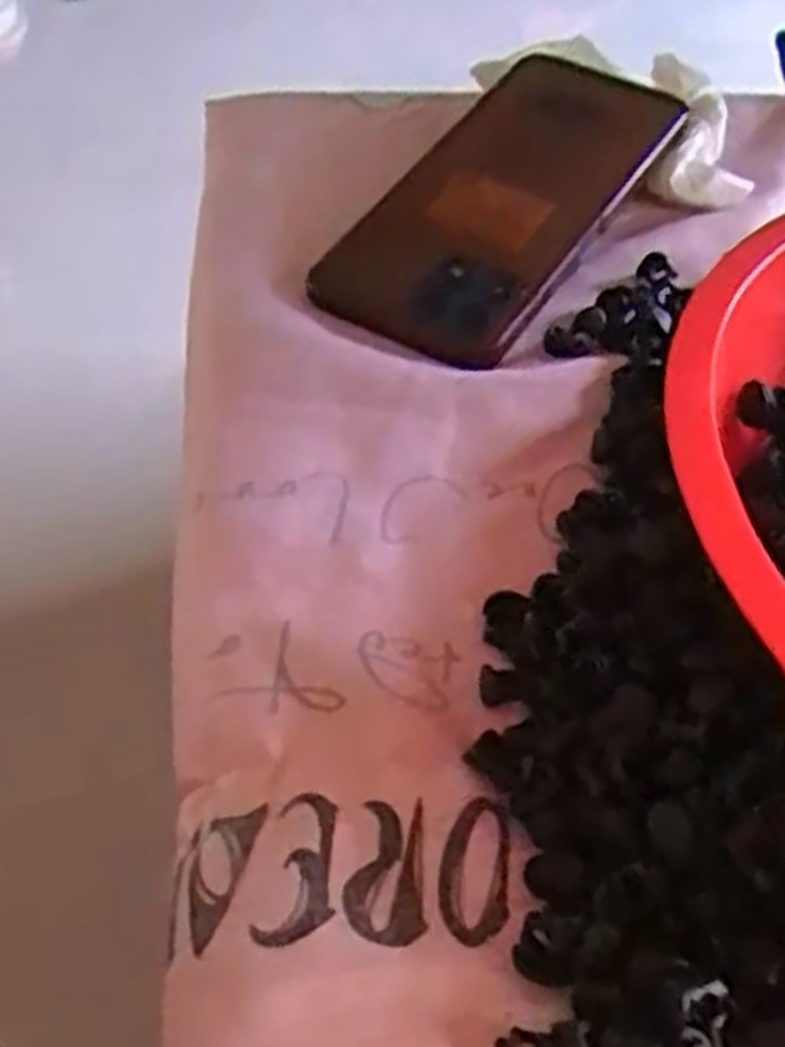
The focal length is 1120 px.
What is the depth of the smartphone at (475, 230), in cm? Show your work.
Edges: (597, 69), (386, 339)
Physical size parallel to the image plane ≈ 12.1 cm
Size in the image = √((597 − 386)² + (339 − 69)²) = 343 px
Depth = focal length × physical size / size in the image = 1120 × 12.1 / 343 = 39.5 cm
